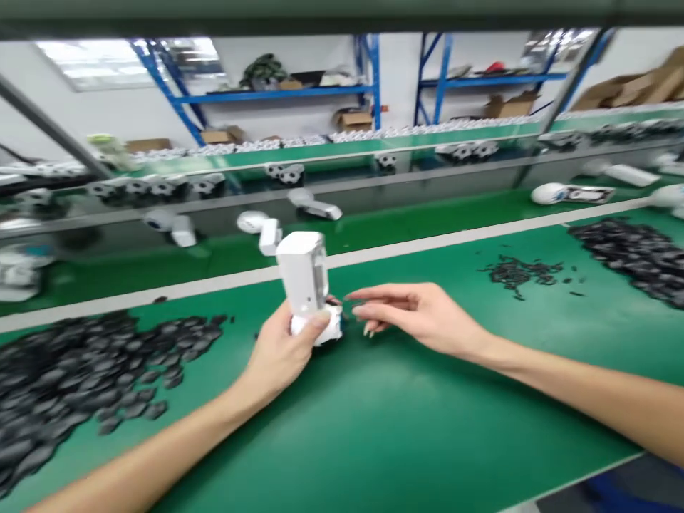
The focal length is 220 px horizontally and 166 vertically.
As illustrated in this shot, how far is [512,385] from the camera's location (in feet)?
0.683

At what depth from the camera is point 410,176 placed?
0.840m

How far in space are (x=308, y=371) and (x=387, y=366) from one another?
0.092 metres

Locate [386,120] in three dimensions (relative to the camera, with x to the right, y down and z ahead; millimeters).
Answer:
(522, -2084, 2482)

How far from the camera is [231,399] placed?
206 millimetres

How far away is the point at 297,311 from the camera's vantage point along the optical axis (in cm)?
21.1

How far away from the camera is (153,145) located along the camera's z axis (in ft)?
7.446

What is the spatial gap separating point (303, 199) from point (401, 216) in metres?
0.244

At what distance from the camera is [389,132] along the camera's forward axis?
2107 millimetres

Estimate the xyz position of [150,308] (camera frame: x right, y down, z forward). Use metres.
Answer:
(-0.291, 0.106, 0.379)

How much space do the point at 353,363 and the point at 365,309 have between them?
103mm

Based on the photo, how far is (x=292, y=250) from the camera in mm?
168

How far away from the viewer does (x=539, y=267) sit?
1.095 ft

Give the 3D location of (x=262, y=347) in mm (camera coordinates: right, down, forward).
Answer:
(-76, 117, 229)

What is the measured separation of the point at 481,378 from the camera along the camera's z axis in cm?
22.1
